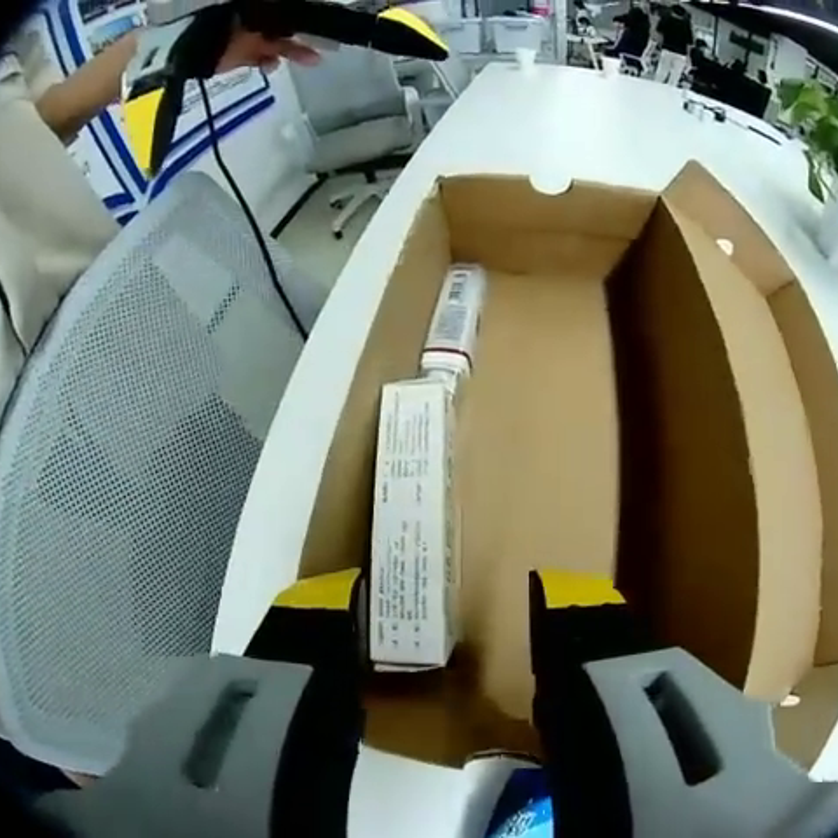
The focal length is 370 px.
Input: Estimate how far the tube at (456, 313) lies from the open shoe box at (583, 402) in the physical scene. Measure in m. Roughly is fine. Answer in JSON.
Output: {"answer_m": 0.10}
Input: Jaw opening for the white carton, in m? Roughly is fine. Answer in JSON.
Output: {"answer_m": 0.03}
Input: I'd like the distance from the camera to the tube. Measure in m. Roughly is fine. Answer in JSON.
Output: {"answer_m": 0.22}
